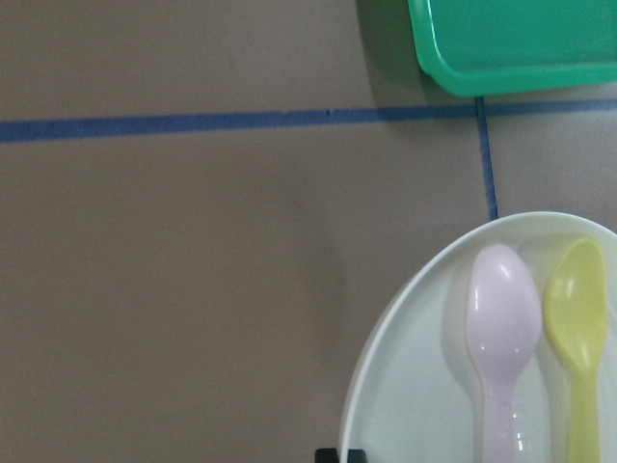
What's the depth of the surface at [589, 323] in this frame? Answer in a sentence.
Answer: Looking through the camera, the surface at [589, 323] is about 19.9 cm away.
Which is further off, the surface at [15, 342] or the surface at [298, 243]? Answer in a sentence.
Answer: Comparing the surface at [298, 243] and the surface at [15, 342], the more distant object is the surface at [298, 243].
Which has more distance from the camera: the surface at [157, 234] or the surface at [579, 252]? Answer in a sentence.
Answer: In terms of distance to the camera, between the surface at [579, 252] and the surface at [157, 234] the larger belongs to the surface at [157, 234].
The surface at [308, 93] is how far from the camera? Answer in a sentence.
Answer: Looking through the camera, the surface at [308, 93] is about 27.9 cm away.
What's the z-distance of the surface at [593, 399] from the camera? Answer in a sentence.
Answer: In camera coordinates, the surface at [593, 399] has a depth of 19.8 cm.
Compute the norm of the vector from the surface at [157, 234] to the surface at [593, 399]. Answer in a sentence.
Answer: The estimated distance from the surface at [593, 399] to the surface at [157, 234] is 22.4 cm.
